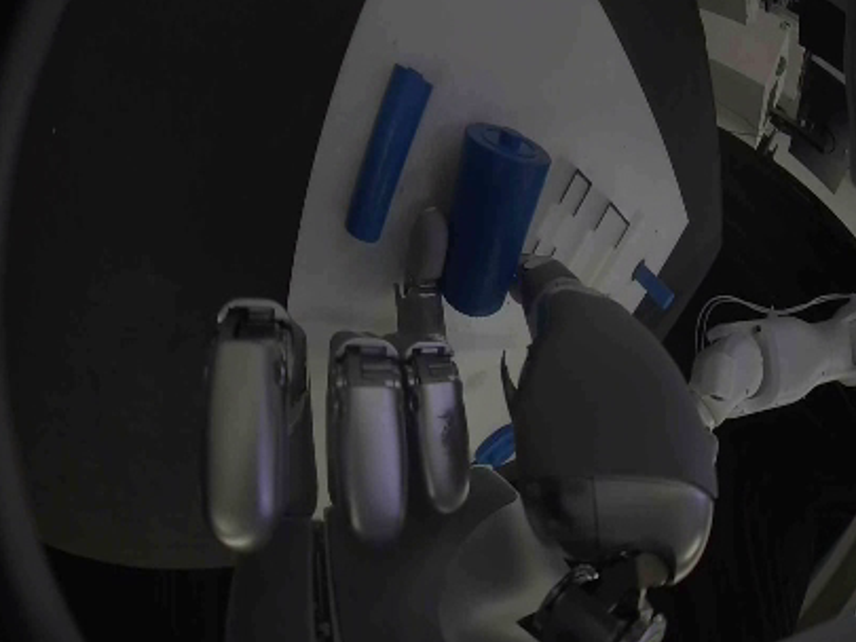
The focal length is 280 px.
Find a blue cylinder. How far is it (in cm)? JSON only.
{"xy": [501, 174], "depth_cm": 9.0}
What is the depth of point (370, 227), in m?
0.096
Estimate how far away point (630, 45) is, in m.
0.122
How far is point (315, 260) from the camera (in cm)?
10.4
